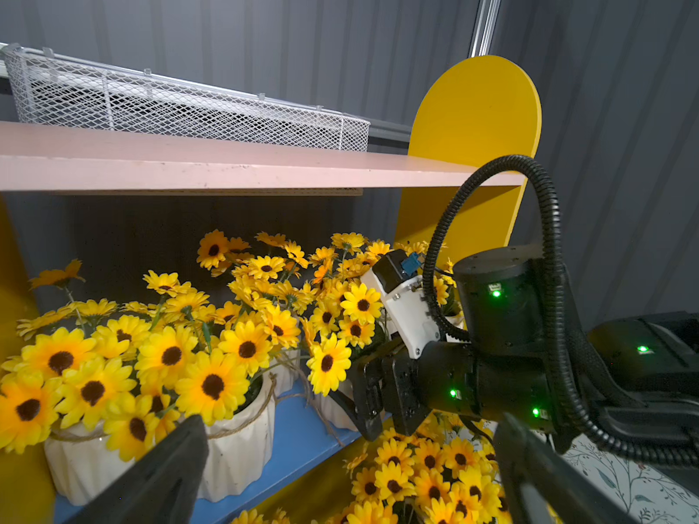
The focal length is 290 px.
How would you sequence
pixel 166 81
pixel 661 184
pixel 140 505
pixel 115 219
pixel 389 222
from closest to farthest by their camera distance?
pixel 140 505 → pixel 166 81 → pixel 115 219 → pixel 661 184 → pixel 389 222

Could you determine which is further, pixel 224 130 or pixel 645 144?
pixel 645 144

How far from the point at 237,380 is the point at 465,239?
38.1 centimetres

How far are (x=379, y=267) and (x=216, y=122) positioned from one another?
0.979 ft

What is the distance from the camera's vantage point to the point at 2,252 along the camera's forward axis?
0.221 m

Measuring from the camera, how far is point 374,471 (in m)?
0.300

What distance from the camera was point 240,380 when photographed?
17.6 cm

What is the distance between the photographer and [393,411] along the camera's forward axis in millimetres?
226

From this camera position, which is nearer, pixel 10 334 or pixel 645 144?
pixel 10 334

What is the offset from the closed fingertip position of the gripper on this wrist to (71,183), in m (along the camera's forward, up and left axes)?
(0.024, 0.080, 0.113)

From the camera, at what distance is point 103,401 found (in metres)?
0.176

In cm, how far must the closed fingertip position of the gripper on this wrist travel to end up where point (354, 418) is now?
16.6

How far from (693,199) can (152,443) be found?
741mm

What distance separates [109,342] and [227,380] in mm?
110

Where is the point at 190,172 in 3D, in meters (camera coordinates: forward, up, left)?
(0.144, 0.041, 0.078)

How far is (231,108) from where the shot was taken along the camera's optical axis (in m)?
0.401

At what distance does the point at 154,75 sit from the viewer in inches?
13.96

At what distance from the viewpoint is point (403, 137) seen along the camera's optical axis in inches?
25.13

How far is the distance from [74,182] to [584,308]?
77.4cm

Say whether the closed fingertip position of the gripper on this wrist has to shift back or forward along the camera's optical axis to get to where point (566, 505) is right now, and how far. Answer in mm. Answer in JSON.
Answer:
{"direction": "back", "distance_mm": 31}

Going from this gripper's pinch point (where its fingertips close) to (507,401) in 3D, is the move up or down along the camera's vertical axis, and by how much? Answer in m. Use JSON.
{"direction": "down", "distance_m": 0.032}

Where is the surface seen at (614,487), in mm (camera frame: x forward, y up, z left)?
(457, -330, -414)

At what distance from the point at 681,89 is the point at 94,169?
0.749 metres

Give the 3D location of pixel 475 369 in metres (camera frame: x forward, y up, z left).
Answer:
(0.204, -0.070, -0.087)

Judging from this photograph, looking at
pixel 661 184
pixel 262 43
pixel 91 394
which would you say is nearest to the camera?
pixel 91 394

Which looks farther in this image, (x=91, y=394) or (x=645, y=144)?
(x=645, y=144)

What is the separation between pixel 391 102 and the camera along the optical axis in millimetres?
616
